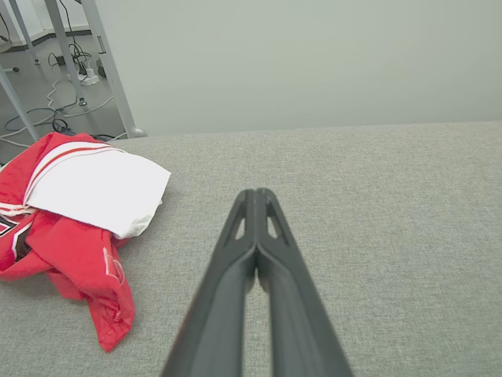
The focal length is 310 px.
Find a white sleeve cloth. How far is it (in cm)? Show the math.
Pixel: (103, 187)
Opposite edges: (50, 168), (157, 207)
Span in pixels = √((157 − 50)² + (207 − 168)²) = 114 px
Physical span ≈ 10.2 cm
Distance from the camera = focal length × physical span / span in pixels = 310 × 10.2 / 114 = 27.7 cm
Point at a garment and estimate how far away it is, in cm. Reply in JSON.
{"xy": [11, 241], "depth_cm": 24.9}
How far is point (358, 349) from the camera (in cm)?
20.6
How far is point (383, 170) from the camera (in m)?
0.345
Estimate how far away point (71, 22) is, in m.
2.733
